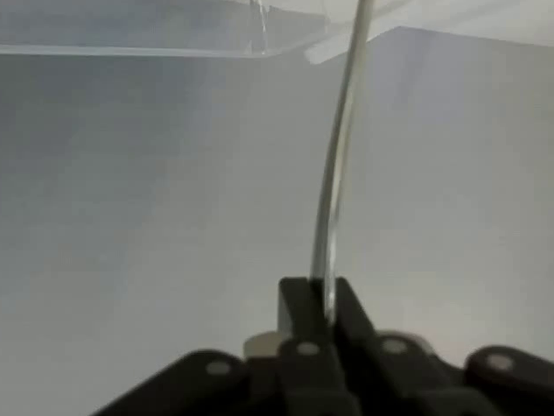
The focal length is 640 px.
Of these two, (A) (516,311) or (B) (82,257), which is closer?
(B) (82,257)

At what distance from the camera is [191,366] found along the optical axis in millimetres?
118

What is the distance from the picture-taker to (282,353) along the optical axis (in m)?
0.127

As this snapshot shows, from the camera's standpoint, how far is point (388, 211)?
893mm

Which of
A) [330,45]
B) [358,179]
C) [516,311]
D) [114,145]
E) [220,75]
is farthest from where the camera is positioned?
[516,311]

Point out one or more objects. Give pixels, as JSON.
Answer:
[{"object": "thin handle", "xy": [349, 88]}]

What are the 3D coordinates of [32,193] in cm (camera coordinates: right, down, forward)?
(-19.4, -1.2, 49.2)

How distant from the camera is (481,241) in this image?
42.78 inches

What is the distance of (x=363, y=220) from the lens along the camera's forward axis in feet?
2.791

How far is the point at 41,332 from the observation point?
485mm

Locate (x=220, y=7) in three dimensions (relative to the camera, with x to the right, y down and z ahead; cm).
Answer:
(-4.9, -16.8, 54.7)

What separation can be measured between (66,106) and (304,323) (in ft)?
1.425

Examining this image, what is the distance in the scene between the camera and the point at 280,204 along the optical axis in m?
0.705

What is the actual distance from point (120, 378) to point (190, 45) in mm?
280

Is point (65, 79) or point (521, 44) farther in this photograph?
point (521, 44)

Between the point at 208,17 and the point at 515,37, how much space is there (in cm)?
87.3

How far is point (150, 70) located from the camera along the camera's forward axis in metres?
0.596

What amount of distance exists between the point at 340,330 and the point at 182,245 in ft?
1.526
